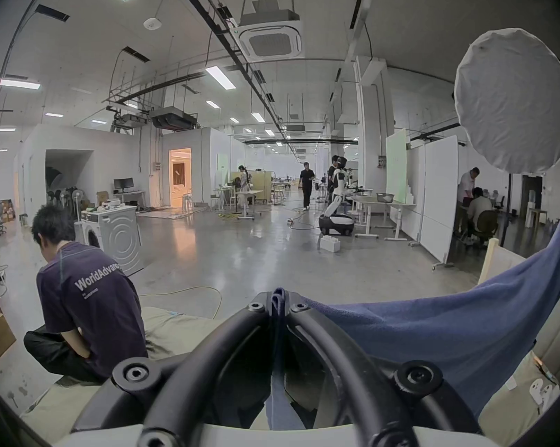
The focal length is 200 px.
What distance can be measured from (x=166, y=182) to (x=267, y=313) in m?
7.838

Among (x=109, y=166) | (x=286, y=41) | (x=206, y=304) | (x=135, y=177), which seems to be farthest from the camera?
(x=135, y=177)

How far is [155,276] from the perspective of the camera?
6.935 feet

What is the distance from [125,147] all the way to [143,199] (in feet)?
6.761

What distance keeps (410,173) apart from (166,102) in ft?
24.921

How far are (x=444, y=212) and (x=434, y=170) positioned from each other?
0.715 m

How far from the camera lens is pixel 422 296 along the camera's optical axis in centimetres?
163.4

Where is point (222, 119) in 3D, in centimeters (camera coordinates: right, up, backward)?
(-224.6, 401.2, -675.1)

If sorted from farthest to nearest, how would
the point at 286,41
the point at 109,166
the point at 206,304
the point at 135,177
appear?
1. the point at 135,177
2. the point at 109,166
3. the point at 286,41
4. the point at 206,304

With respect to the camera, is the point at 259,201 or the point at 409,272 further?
the point at 259,201

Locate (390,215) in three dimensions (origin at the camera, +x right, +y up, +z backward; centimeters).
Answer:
(296.0, 16.4, -479.1)

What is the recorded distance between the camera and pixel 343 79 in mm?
5043

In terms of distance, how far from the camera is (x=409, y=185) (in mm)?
3395

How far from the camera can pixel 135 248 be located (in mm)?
2054

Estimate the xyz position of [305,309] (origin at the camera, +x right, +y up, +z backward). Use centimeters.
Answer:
(1.2, -4.1, -8.7)

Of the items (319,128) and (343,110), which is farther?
(319,128)

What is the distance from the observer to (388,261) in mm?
2554

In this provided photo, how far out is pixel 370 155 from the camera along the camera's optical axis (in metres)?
5.070

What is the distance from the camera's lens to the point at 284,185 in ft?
21.997

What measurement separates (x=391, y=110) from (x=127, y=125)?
8.859 m

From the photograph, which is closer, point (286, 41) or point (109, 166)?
point (286, 41)

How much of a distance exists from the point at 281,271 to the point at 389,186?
10.182ft

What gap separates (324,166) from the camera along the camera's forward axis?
6537mm
